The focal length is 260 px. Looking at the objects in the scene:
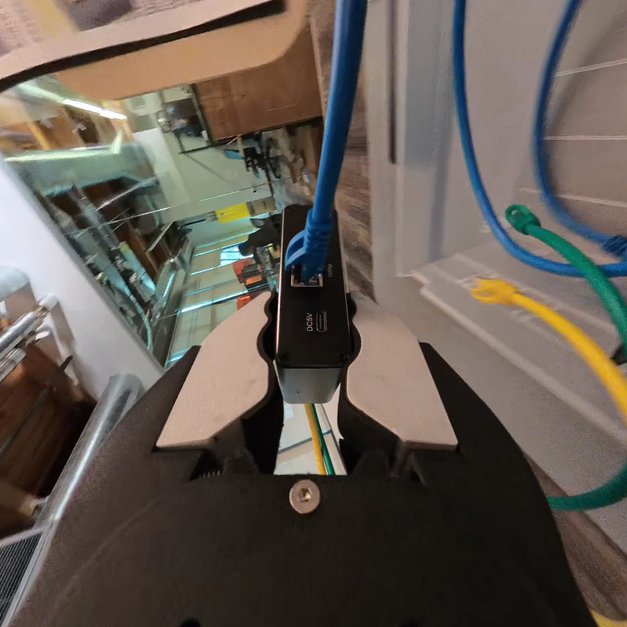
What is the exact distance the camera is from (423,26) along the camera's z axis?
147mm

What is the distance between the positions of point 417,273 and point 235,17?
24.2 centimetres

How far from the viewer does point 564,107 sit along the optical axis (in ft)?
0.565

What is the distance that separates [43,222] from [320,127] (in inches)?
93.46

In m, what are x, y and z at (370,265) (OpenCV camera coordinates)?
(0.515, -0.436, 2.379)

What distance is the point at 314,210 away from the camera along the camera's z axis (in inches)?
3.29

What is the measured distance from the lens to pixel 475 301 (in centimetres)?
18.4

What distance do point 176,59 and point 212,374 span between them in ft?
0.905

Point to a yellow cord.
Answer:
(560, 321)

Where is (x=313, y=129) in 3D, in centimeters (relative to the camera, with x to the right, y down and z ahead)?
(-0.4, -164.9, 235.3)

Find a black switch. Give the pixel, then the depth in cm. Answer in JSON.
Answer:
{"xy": [312, 312], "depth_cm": 10.2}

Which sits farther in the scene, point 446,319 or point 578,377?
point 446,319

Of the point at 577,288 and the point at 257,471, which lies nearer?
the point at 257,471

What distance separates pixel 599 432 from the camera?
0.214 meters

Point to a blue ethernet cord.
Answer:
(334, 135)

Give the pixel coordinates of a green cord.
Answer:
[573,251]

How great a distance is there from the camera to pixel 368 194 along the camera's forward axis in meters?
1.971

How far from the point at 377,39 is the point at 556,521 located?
188.9cm

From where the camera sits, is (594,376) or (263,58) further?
(263,58)

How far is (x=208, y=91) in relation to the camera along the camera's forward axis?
77.33 inches

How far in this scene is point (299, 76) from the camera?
6.821 feet
